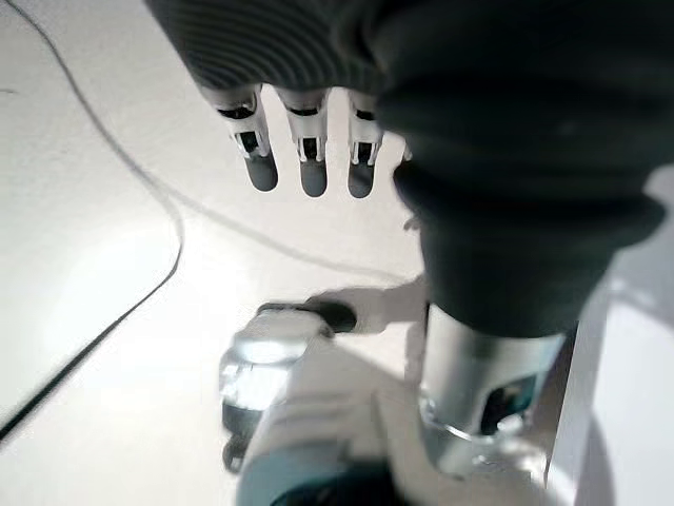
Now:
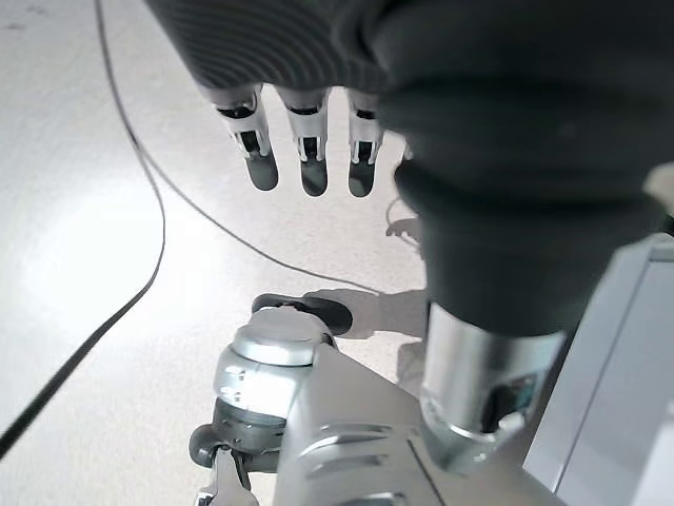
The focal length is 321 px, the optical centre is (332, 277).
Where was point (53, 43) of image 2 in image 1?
[38, 114]
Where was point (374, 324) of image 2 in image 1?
[381, 318]
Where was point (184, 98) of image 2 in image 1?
[164, 138]
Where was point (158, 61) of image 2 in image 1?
[134, 110]
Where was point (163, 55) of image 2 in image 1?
[138, 103]
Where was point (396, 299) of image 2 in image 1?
[403, 294]
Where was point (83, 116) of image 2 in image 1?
[76, 174]
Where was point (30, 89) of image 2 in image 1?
[24, 159]
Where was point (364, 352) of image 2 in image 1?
[378, 347]
